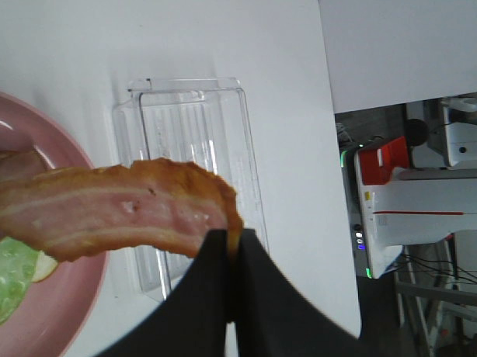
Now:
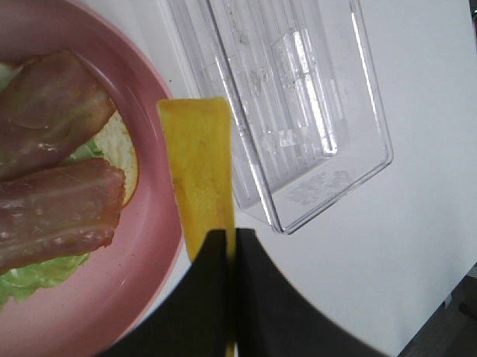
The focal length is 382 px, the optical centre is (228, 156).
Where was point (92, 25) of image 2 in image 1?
[55, 134]
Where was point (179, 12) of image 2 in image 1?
[119, 129]
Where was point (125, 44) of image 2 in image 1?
[77, 151]
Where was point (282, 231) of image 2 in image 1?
hidden
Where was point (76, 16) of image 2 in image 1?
[44, 127]
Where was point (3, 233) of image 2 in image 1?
out of view
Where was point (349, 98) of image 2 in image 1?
[242, 207]
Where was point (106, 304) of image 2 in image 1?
out of view
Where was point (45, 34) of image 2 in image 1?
[15, 135]
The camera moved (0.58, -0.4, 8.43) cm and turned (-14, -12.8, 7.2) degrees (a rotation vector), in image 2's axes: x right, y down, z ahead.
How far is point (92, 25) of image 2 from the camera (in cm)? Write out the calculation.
In image 1: (55, 134)
Lens distortion: small
Without the rotation = (55, 134) rotated by (14, 12.8, -7.2) degrees = (139, 59)
Shift in x = 139 - 92 = 47 px
Pixels from centre = 139 - 228 = -89 px
Depth = (focal length * move right - pixels from centre * move ahead) / shift = (382 * 0.58 - (-89) * 8.43) / 47 = (221.56 - (-750.27)) / 47 = 971.83 / 47 = 20.7 cm
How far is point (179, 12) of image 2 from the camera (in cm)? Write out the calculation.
In image 1: (119, 129)
Lens distortion: small
Without the rotation = (119, 129) rotated by (14, 12.8, -7.2) degrees = (196, 43)
Shift in y = 43 - 12 = 31 px
Pixels from centre = 43 - 156 = -113 px
Depth = (focal length * move down - pixels from centre * move ahead) / shift = (382 * (-0.4) - (-113) * 8.43) / 31 = (-152.8 - (-952.59)) / 31 = 799.79 / 31 = 25.8 cm
